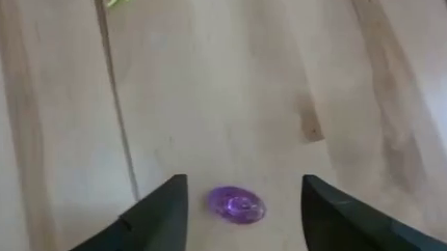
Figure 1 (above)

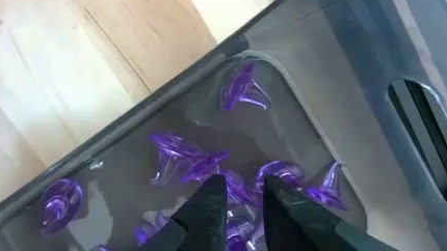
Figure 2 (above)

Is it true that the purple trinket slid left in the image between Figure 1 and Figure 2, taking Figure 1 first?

Yes

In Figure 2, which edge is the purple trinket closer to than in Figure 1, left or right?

Left

